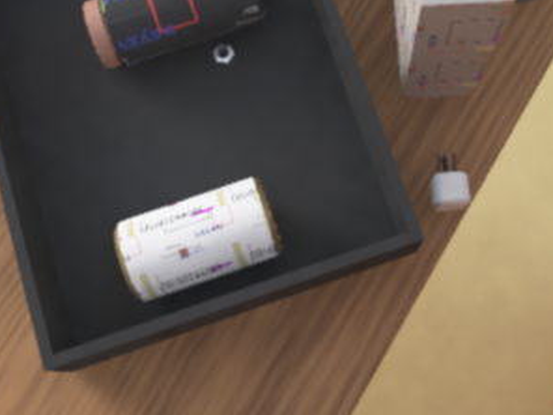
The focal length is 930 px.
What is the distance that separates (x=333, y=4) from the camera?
2.441ft

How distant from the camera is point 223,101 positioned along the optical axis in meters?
0.811

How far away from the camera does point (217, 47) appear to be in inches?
31.94

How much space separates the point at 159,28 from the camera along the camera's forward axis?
76.8 cm

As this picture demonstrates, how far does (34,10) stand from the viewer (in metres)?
0.839

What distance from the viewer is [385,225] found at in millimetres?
781

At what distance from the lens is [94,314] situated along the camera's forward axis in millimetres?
784

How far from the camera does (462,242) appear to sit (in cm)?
169.1

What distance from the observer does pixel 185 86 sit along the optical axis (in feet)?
2.676

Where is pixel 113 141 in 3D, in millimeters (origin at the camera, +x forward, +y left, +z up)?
(811, 143, 58)
